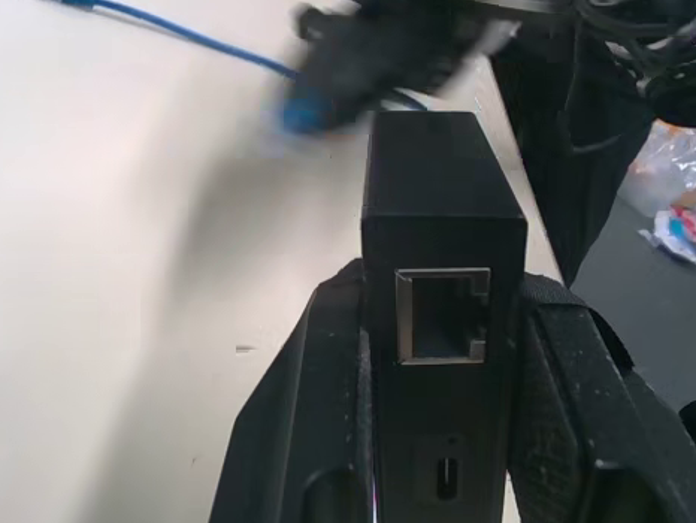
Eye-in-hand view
The box at (x=438, y=259) lies at roughly 7.3 cm from the camera.
The estimated depth of the spot at (x=439, y=459) from the camera is 8.4 cm.
The spot at (x=21, y=507) and the spot at (x=197, y=97) sit about 24.0 cm from each other.
Comparing the spot at (x=233, y=241) and the spot at (x=619, y=365), the smaller distance from the camera belongs to the spot at (x=619, y=365).
The spot at (x=197, y=97) appears at a camera distance of 34.0 cm.
